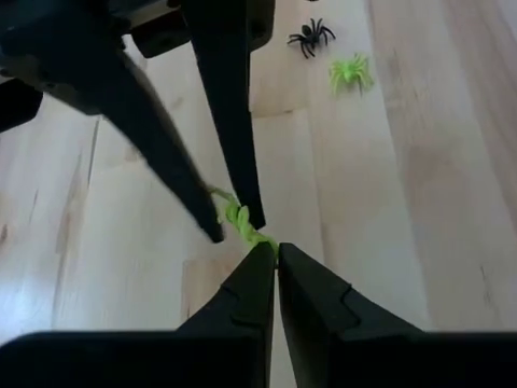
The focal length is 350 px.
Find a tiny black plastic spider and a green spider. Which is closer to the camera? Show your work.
Tiny black plastic spider: pixel (309, 37), depth ≈ 24.6 cm
Green spider: pixel (350, 71), depth ≈ 22.1 cm
Comparison: 22.1 < 24.6
Closer to the camera: green spider
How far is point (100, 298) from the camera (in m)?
0.231
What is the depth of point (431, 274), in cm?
16.8
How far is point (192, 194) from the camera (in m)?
0.107
